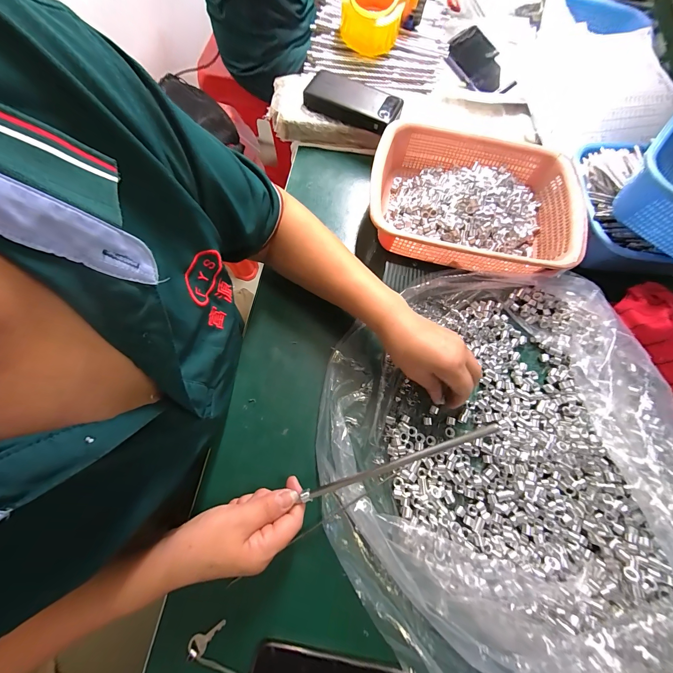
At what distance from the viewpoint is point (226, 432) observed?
35.7 centimetres

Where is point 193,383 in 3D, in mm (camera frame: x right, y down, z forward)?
(-113, 37, 232)

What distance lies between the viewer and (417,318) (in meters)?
0.342

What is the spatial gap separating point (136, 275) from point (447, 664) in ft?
1.394

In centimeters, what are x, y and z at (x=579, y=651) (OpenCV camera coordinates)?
(22.3, 28.9, 27.1)

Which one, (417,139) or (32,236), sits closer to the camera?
(32,236)

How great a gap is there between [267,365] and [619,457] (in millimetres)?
442

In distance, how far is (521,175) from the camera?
0.473 metres

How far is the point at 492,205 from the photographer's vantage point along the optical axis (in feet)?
1.427

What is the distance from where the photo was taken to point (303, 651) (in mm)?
290

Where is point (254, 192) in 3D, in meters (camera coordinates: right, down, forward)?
(-0.081, -0.142, 0.291)

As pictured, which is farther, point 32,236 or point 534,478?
point 534,478

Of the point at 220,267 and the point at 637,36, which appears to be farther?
the point at 637,36

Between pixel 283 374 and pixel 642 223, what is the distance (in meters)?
0.495

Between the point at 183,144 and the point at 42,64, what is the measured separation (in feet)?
0.257

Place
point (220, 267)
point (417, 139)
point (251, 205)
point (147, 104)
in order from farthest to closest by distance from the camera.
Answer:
point (417, 139) > point (251, 205) > point (220, 267) > point (147, 104)

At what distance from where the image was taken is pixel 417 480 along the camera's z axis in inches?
13.66

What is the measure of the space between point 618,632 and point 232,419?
0.445 meters

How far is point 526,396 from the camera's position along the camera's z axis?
387 millimetres

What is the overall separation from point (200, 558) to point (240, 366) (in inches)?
8.03

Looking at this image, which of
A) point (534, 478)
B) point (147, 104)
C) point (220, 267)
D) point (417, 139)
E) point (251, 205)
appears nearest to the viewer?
point (147, 104)

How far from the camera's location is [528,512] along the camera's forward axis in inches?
13.27

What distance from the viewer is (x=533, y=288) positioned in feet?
1.437
